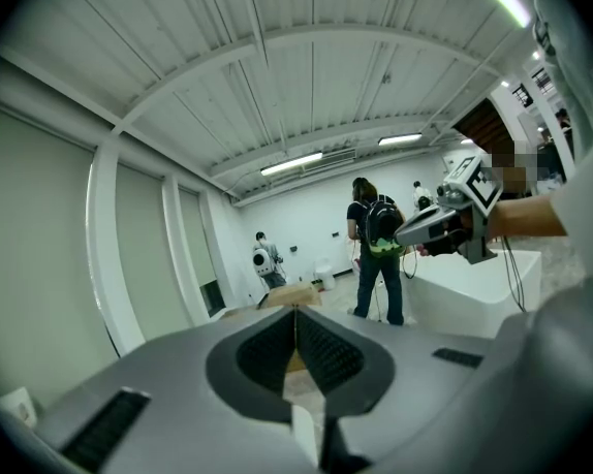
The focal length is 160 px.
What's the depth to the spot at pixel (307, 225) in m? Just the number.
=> 3.9
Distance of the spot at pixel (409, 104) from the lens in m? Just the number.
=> 1.9
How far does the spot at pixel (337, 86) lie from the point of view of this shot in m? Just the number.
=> 1.5
